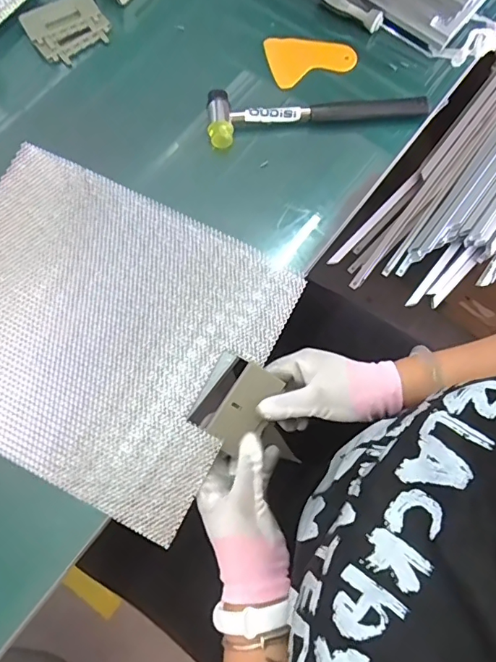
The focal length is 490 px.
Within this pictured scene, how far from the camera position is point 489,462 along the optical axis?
0.27 meters

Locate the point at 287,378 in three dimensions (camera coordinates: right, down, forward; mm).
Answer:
(38, 45, 468)

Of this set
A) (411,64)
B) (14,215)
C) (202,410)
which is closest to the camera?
(202,410)

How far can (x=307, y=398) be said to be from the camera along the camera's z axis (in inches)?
17.36

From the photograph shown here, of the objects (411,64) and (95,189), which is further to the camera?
(411,64)

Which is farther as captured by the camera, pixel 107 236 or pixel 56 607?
pixel 56 607

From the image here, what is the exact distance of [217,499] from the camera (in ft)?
1.41

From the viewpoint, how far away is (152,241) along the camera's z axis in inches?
19.35

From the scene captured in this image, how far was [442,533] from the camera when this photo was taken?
0.856 feet

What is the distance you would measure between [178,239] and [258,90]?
0.44 metres

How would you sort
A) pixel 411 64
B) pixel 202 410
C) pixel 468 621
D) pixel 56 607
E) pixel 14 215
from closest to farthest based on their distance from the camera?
1. pixel 468 621
2. pixel 202 410
3. pixel 14 215
4. pixel 411 64
5. pixel 56 607

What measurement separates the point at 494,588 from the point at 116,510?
0.30 meters

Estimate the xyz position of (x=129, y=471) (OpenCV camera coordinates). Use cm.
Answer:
(-10.4, 12.4, 43.8)

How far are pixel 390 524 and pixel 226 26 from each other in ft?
2.39

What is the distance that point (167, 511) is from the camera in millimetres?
432

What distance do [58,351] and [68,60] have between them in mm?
342

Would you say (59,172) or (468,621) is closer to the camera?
(468,621)

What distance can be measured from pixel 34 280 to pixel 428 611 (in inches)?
16.92

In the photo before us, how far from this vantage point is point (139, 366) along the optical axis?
46.2cm

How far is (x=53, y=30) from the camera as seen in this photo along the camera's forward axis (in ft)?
1.81

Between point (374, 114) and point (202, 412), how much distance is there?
0.37m

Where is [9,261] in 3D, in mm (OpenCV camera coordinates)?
(-237, -70, 491)

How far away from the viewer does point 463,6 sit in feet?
1.65
